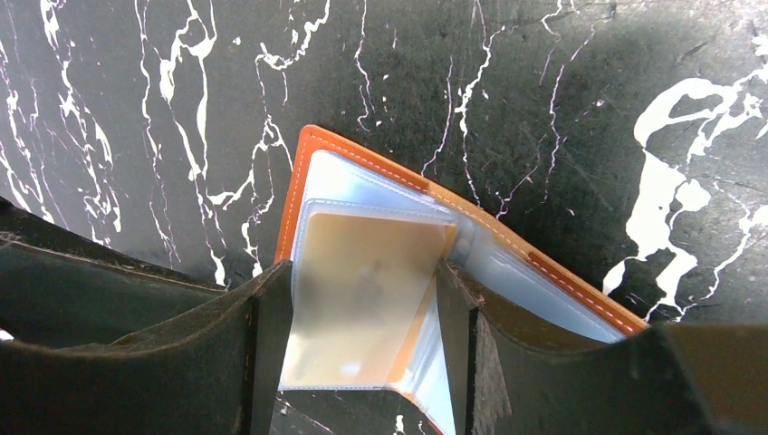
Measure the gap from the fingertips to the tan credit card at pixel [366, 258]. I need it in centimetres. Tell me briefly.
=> Around 1.3 cm, I'd say.
